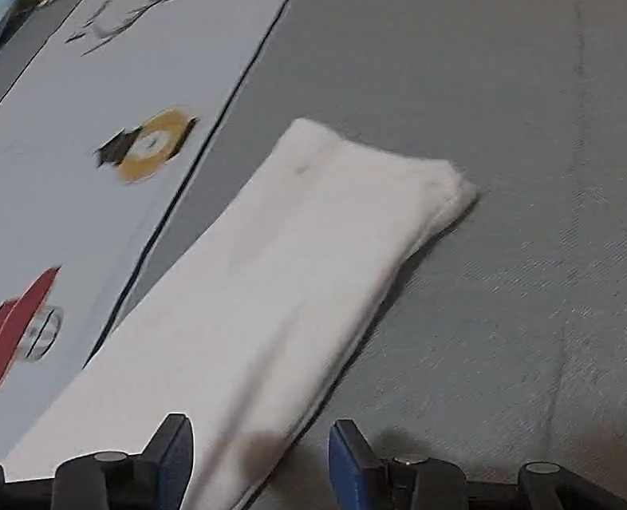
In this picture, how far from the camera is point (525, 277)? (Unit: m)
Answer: 0.209
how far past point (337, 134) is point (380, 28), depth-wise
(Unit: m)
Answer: 0.062
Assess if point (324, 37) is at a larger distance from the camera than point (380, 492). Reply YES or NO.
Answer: YES
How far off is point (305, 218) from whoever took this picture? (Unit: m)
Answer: 0.252
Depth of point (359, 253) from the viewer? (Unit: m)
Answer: 0.230
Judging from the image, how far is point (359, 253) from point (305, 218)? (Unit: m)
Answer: 0.033
